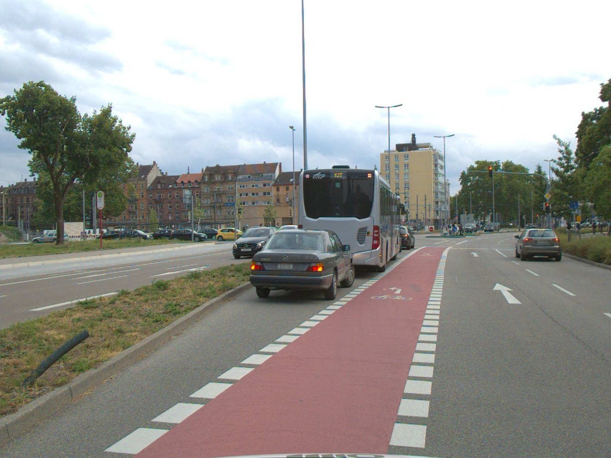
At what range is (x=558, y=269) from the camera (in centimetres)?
2262

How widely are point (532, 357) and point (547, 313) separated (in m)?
4.09

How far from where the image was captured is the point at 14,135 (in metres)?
41.8

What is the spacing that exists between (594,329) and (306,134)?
2082 cm

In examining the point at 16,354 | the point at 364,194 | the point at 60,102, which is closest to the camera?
the point at 16,354

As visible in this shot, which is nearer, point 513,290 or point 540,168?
point 513,290

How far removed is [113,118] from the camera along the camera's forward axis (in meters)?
45.0

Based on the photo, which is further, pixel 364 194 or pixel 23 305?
pixel 364 194

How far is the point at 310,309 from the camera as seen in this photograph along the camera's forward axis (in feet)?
37.7

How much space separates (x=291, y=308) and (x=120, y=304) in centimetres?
318

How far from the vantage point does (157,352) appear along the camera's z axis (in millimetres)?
7465

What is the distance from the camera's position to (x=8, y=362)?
6.56 m

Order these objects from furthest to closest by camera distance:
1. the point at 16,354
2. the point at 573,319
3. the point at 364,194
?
the point at 364,194 > the point at 573,319 > the point at 16,354

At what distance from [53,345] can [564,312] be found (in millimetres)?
8669

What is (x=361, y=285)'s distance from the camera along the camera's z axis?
16356 mm

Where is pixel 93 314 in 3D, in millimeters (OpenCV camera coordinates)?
(-3542, 1362, 10293)

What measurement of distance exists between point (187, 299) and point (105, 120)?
34982 mm

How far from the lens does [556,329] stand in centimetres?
939

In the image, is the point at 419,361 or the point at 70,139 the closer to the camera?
the point at 419,361

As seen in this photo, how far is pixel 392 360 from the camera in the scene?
7.08 metres

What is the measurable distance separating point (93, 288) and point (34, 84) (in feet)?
100

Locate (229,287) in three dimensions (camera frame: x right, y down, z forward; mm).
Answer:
(-1719, 1256, 13992)

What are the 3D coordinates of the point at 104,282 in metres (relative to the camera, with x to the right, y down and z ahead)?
(-6.10, 1.55, 18.72)
